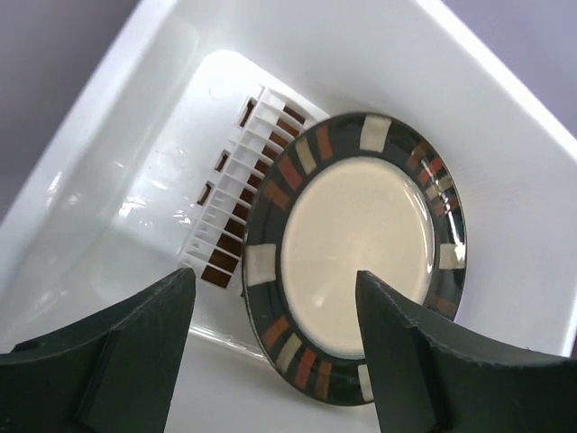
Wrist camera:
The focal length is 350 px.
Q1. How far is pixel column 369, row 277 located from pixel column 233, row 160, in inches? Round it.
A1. 8 in.

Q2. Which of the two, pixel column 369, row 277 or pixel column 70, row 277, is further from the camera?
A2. Pixel column 70, row 277.

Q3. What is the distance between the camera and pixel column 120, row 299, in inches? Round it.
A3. 10 in.

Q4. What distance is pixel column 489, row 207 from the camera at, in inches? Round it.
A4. 14 in.

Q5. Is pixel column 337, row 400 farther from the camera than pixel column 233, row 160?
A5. No.

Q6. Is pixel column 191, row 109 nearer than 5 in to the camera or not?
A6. No.

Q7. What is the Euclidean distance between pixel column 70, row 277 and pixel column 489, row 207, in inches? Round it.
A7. 15 in.

